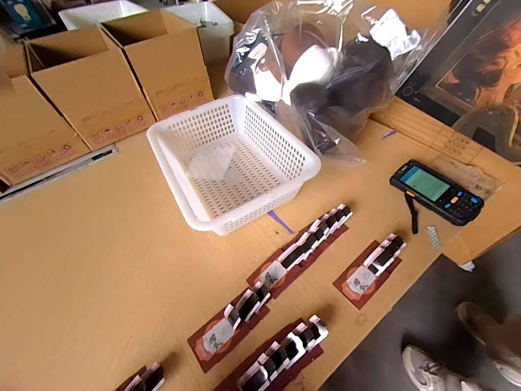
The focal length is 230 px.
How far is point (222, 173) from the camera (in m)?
0.469
